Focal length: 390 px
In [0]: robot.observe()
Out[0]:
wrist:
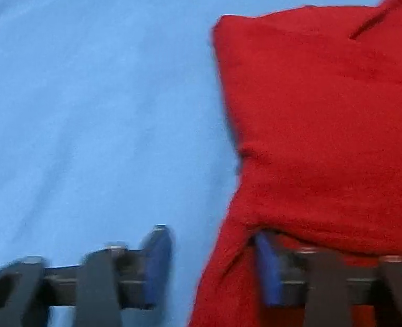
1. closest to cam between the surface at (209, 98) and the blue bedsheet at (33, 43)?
surface at (209, 98)
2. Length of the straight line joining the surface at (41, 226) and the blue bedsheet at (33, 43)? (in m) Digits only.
0.141
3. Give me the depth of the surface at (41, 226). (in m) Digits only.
0.155
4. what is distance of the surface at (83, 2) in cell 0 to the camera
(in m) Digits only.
0.262
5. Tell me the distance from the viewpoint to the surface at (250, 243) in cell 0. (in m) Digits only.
0.141
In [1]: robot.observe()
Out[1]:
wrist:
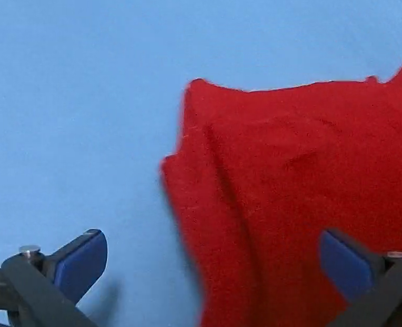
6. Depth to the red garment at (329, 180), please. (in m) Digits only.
0.213
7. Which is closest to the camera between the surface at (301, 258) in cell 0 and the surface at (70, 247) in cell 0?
surface at (301, 258) in cell 0
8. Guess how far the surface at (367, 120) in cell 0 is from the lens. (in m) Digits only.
0.161
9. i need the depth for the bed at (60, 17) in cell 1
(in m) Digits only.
0.311
